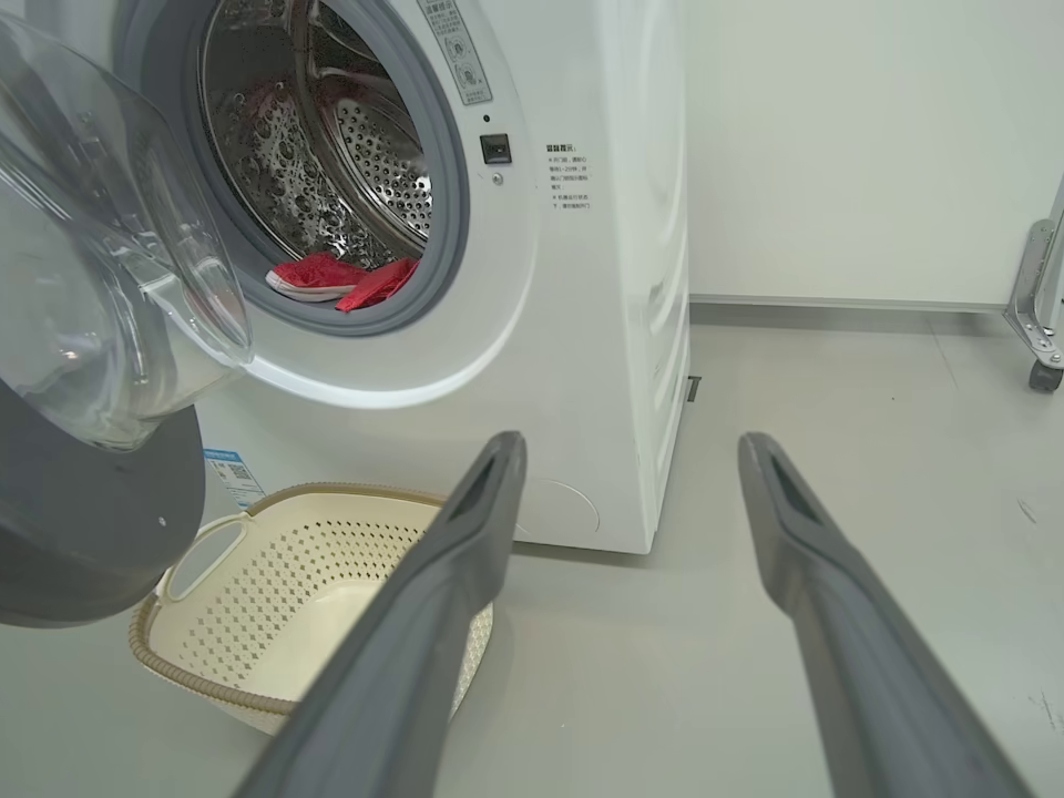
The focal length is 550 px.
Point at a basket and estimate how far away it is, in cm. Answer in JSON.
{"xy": [238, 635], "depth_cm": 51.3}
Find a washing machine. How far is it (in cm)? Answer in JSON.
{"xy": [446, 134], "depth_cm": 38.1}
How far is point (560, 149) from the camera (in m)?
0.363
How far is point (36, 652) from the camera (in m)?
0.560
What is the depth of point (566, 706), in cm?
47.1
